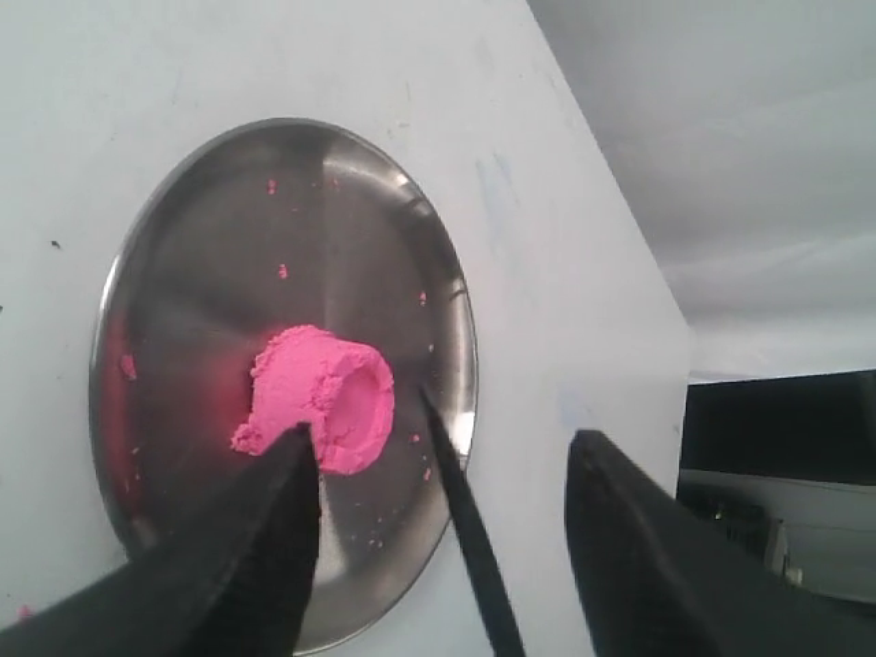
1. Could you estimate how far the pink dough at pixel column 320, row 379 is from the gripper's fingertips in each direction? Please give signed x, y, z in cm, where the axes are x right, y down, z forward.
(-5.4, 0.5, 18.4)
